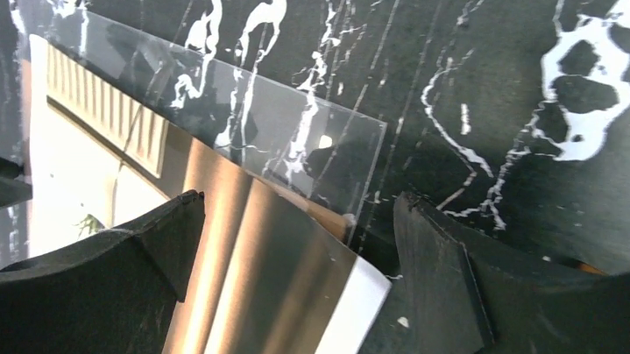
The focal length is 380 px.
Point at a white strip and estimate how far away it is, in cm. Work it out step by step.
Location: (368, 286)
Edges: (335, 308), (372, 325)
Size in pixels = √((372 − 335)² + (325 − 308)²) = 41 px
Physical size ≈ 1.8 cm
Distance from the camera = focal length × physical size ÷ size in pixels = 380 × 1.8 ÷ 41 = 16.7 cm
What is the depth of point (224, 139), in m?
0.20
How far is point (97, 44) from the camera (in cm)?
25.1
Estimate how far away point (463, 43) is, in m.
0.13
